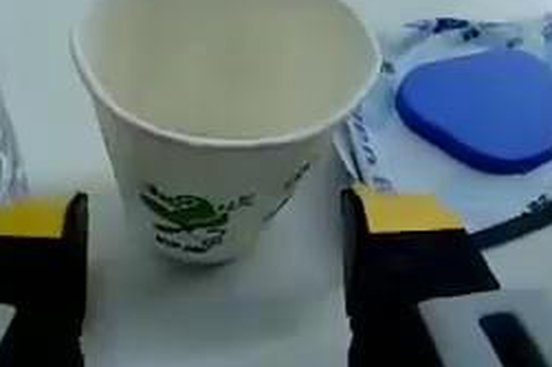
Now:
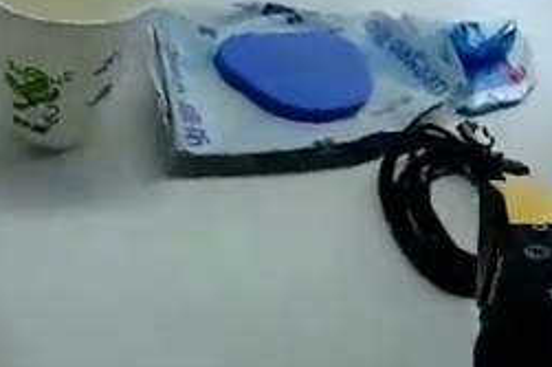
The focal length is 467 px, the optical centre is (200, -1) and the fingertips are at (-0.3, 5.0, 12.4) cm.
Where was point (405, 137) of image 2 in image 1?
out of view
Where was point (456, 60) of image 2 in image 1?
out of view
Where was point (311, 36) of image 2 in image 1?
[492, 55]
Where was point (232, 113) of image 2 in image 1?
[430, 177]
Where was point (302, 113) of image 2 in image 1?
[508, 164]
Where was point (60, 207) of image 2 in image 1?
[224, 340]
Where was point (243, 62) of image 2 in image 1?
[430, 104]
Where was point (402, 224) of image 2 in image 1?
out of view
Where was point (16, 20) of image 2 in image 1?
[156, 140]
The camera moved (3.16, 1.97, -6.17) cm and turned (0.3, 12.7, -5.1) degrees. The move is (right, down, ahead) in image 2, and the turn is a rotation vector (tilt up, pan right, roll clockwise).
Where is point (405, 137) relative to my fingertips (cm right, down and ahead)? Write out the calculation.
Same point in image 1: out of view, so can't triangulate
Depth ≈ 25.4 cm
Right of the camera ≈ 12.4 cm
Down from the camera ≈ 8.3 cm
Offset = (right, down, depth) − fingertips = (12.4, 8.3, 25.4) − (-0.3, 5.0, 12.4) = (12.7, 3.3, 13.0) cm
Would closing now pinch that exact spot? no
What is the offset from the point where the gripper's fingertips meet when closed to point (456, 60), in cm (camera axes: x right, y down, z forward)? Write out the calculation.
Same point in image 1: out of view, so can't triangulate
Depth ≈ 30.9 cm
Right of the camera ≈ 19.1 cm
Down from the camera ≈ 4.6 cm
Offset = (right, down, depth) − fingertips = (19.1, 4.6, 30.9) − (-0.3, 5.0, 12.4) = (19.4, -0.4, 18.5) cm
Would closing now pinch that exact spot? no
